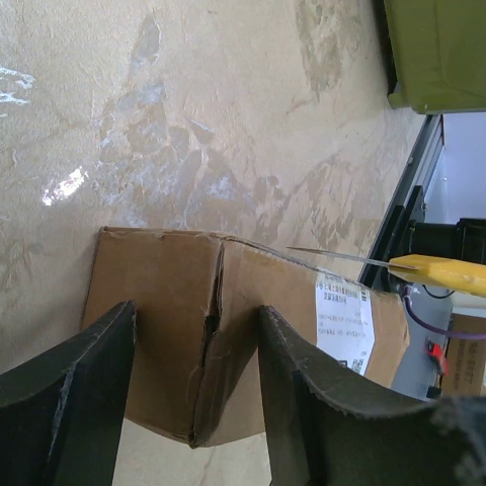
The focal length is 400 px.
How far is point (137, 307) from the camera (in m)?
0.15
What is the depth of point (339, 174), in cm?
38.3
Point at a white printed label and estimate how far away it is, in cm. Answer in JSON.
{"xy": [343, 303], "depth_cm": 21.1}
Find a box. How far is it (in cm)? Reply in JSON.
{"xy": [199, 286], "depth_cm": 13.3}
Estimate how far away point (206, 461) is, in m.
0.26
